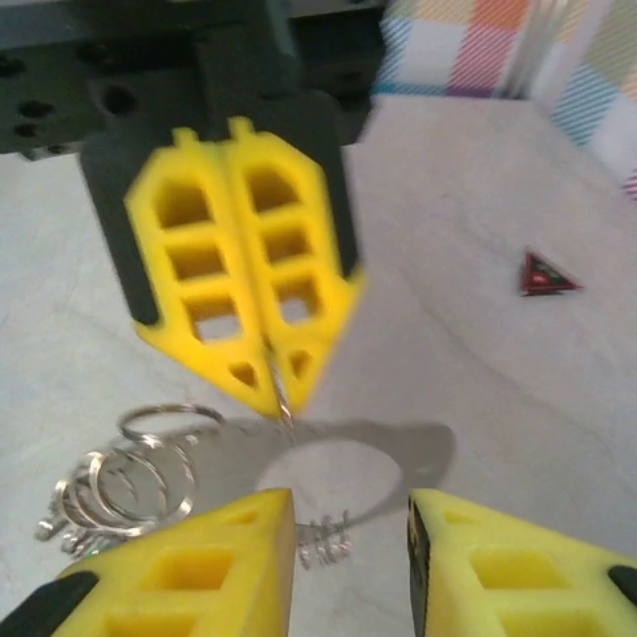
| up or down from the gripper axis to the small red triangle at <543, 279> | down |
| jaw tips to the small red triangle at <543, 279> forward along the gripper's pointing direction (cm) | 38.4 |
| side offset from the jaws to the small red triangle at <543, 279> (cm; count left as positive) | -18.2 |
